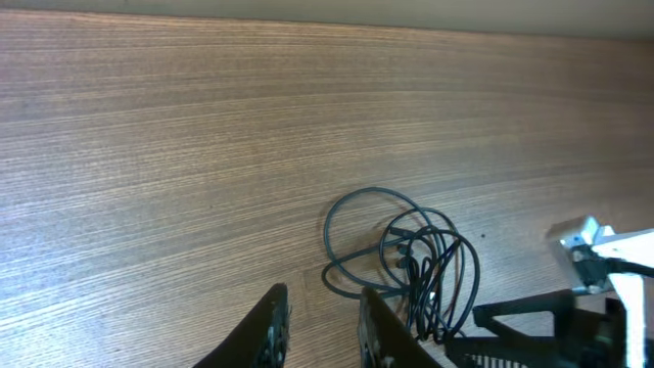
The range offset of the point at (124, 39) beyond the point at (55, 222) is 0.058 m.
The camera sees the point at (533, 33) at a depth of 0.548 m.
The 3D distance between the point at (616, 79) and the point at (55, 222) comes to 0.840 m.
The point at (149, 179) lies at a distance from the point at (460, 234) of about 0.330 m.
